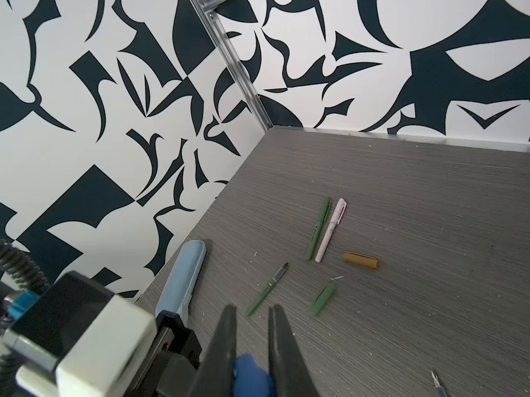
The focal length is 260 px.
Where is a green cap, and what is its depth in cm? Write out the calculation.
Pixel: (328, 290)
Edges: (312, 313), (333, 284)
Size in pixels = √((333 - 312)² + (313 - 284)²) = 36 px
Real size ≈ 5.8 cm
Depth = focal length × real size / size in pixels = 260 × 5.8 / 36 = 41.9 cm
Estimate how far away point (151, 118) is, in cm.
68.4
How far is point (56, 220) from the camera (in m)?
0.58
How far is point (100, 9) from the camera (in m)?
0.57
